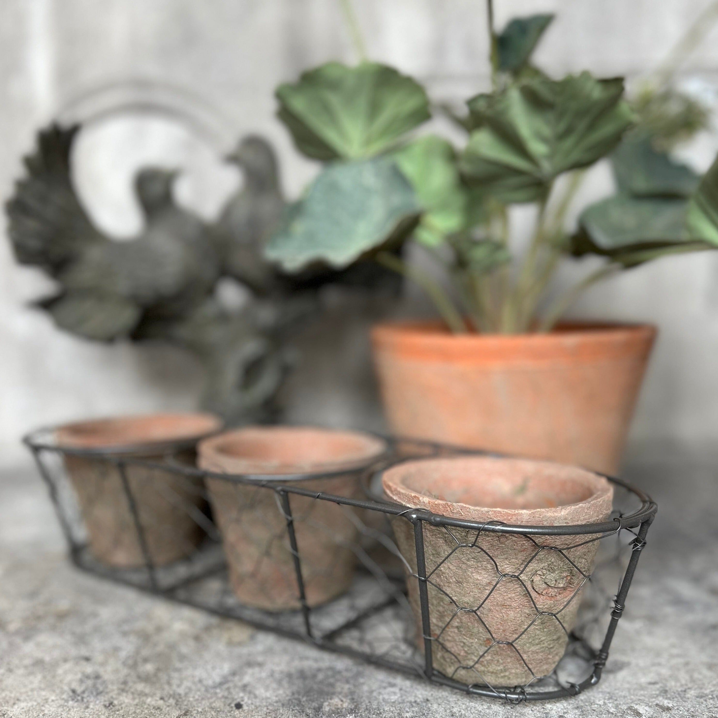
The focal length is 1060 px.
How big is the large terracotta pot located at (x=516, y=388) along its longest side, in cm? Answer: Somewhere around 16.0cm.
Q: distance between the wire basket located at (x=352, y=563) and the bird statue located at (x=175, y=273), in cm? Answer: About 24.7cm, straight-line.
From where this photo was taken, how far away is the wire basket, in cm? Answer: Roughly 62.9cm from the viewpoint.
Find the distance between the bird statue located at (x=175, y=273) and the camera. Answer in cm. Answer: I'd say 74.2cm.
